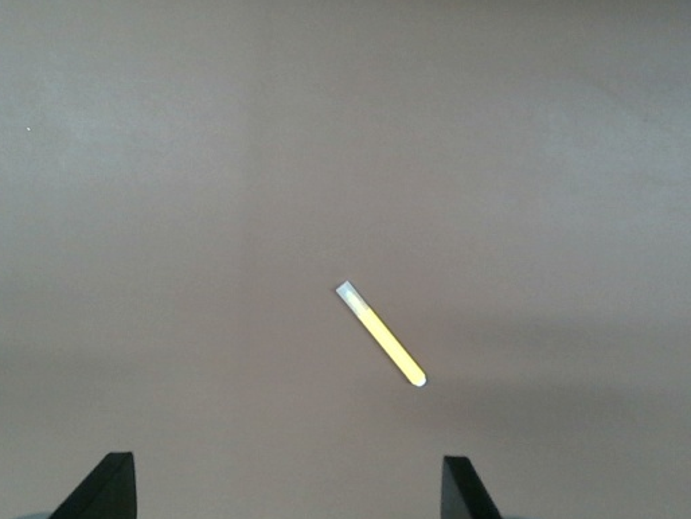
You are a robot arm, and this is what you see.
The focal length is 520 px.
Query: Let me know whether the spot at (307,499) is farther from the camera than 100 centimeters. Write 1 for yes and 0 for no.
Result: 0
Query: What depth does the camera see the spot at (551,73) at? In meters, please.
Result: 0.510 meters.
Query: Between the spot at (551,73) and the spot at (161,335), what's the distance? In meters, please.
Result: 0.465 meters.
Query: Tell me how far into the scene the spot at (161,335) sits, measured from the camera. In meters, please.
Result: 0.527 meters.
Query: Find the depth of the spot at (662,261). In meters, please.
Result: 0.533 meters.
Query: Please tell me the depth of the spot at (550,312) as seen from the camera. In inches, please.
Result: 21.1 inches.
